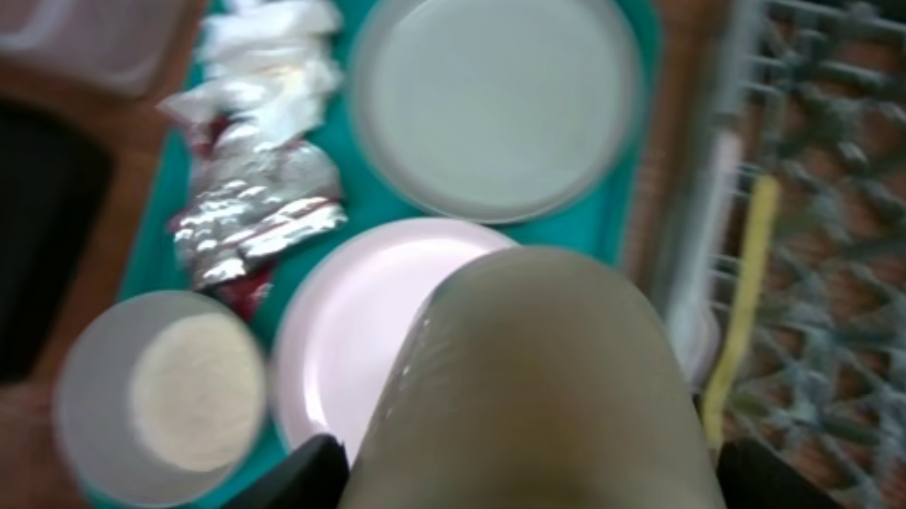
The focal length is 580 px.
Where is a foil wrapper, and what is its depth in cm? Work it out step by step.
Location: (267, 194)
Endpoints: (173, 235), (324, 153)
Apparent size = sqrt((324 - 173)^2 + (235 - 153)^2) = 172 px
Actual size ≈ 10.6 cm
Depth = focal length * actual size / apparent size = 580 * 10.6 / 172 = 35.7 cm
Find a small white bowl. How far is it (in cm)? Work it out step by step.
Location: (115, 465)
Endpoints: (153, 293), (166, 506)
Apparent size = sqrt((166 - 153)^2 + (506 - 293)^2) = 213 px
Actual size ≈ 12.2 cm
Depth = focal length * actual size / apparent size = 580 * 12.2 / 213 = 33.2 cm
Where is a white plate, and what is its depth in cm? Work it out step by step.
Location: (362, 294)
Endpoints: (282, 430), (442, 219)
Apparent size = sqrt((442 - 282)^2 + (430 - 219)^2) = 265 px
Actual size ≈ 15.9 cm
Depth = focal length * actual size / apparent size = 580 * 15.9 / 265 = 34.8 cm
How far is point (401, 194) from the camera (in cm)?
37.3
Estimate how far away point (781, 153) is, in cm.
36.3
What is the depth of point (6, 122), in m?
0.399
